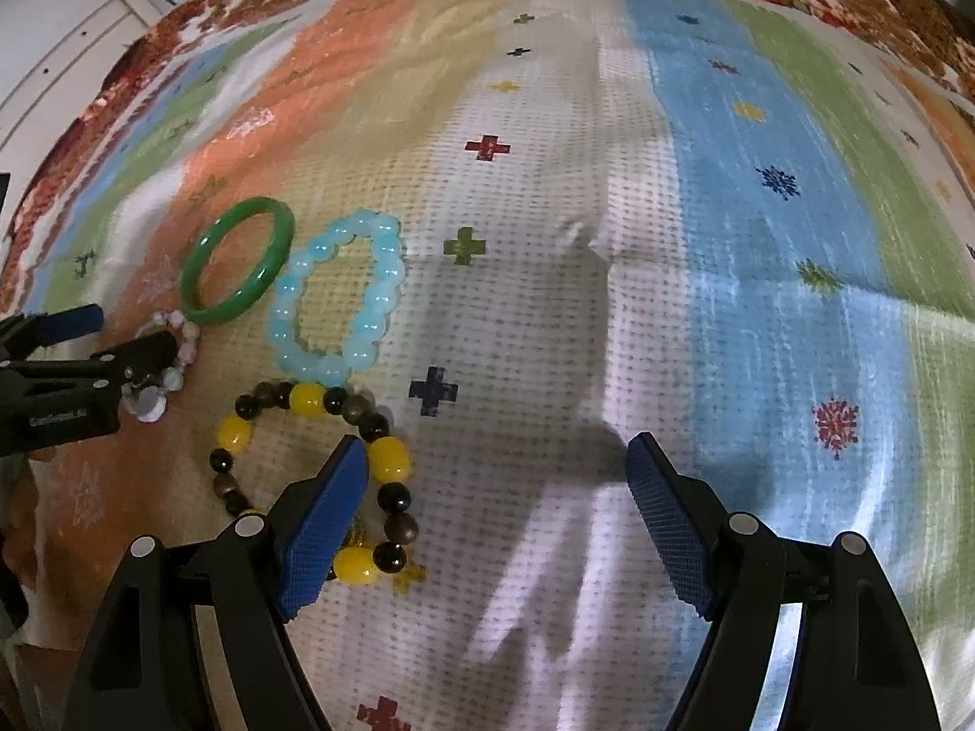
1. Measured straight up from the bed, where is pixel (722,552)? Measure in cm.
4.0 centimetres
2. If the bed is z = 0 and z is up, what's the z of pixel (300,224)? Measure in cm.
0.0 centimetres
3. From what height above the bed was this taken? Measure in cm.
12.3 centimetres
